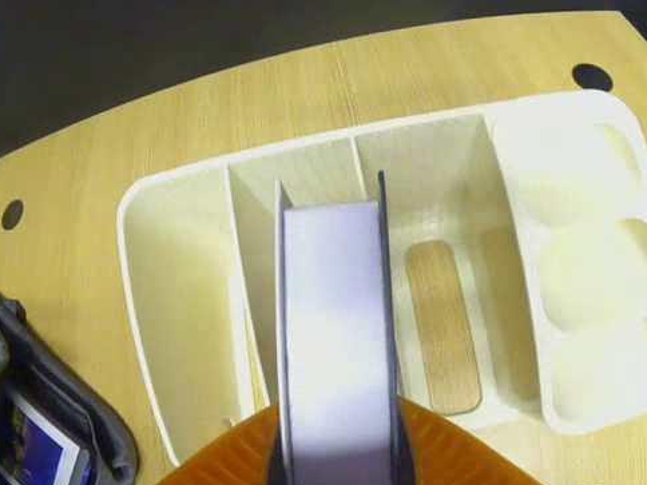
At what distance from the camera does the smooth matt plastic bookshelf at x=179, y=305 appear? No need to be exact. 33 centimetres
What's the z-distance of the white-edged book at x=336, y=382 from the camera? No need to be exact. 12 centimetres
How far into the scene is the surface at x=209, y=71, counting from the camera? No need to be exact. 54 centimetres
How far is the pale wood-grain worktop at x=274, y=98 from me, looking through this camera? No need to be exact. 50 centimetres
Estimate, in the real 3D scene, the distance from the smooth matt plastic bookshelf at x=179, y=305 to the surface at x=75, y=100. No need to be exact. 43 centimetres
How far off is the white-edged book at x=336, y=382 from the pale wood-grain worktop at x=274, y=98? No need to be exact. 46 centimetres
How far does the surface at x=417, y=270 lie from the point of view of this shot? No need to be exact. 39 centimetres
